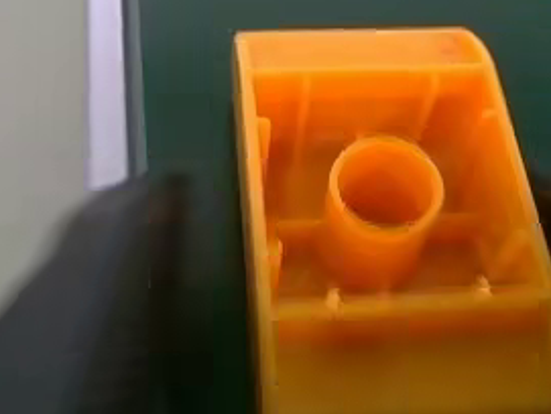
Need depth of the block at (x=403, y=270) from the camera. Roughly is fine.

roughly 0.10 m

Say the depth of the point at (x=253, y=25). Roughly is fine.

roughly 0.12 m

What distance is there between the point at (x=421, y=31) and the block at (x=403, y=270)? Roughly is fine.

roughly 0.03 m

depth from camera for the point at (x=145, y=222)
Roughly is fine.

roughly 0.09 m

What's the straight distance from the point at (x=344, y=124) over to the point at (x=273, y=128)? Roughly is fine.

roughly 0.01 m

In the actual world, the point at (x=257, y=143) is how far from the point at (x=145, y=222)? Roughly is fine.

roughly 0.02 m

